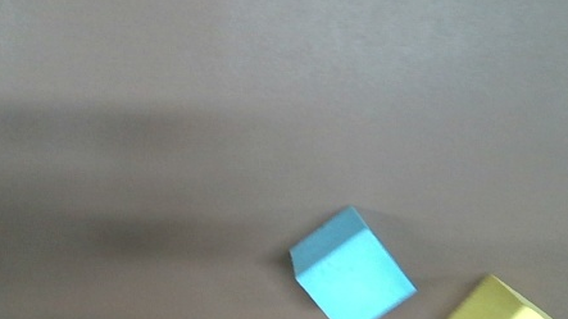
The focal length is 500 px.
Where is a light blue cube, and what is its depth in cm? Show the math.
Position in the image: (348, 272)
Opposite edges: (316, 231), (380, 316)
Size in pixels = sqrt((380 - 316)**2 + (316 - 231)**2) = 106 px
Physical size ~ 7.6 cm
Depth = focal length * physical size / size in pixels = 500 * 7.6 / 106 = 35.8 cm
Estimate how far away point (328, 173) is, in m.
0.38
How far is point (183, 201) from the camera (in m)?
0.39
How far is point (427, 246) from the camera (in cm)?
39.2
